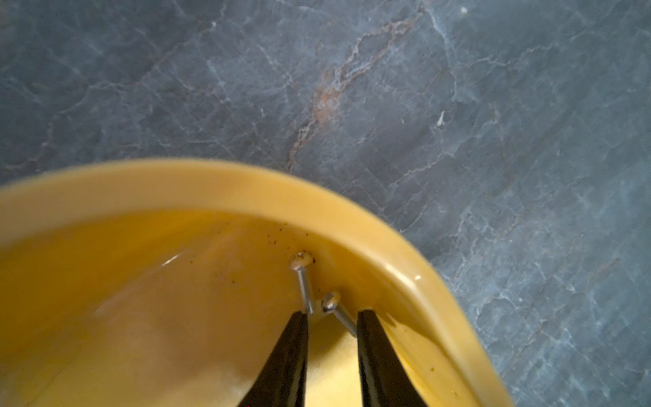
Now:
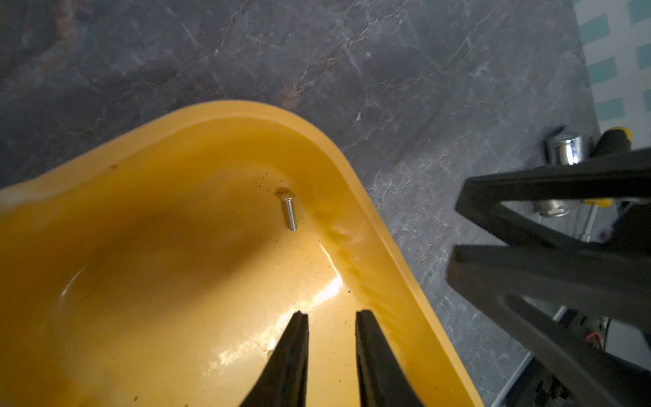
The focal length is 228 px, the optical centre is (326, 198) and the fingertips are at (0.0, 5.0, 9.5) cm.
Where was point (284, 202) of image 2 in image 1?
[299, 272]
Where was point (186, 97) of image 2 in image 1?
[168, 102]
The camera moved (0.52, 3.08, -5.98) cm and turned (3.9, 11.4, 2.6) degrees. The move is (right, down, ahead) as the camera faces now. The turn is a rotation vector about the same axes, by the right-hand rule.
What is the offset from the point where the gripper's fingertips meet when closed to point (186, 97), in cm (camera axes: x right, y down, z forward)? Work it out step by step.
Match in image 1: (168, 102)
Lens distortion: small
With the camera's turn undone = (168, 102) rotated by (-3.9, -11.4, -2.6) degrees = (90, 114)
Disparity in x = 90 - 186 = -96 px
Pixels from centre = 90 - 326 = -236 px
Depth = (focal length * move right - pixels from centre * move ahead) / disparity = (228 * 0.52 - (-236) * (-5.98)) / (-96) = (118.56 - 1411.28) / (-96) = -1292.72 / (-96) = 13.5 cm
Right of the camera ~ -8.4 cm
Down from the camera ~ -5.6 cm
Offset = (right, down, depth) - fingertips = (-8.4, -5.6, 13.5) - (0.0, 5.0, 9.5) = (-8.4, -10.6, 4.0) cm
Between the fingers? no
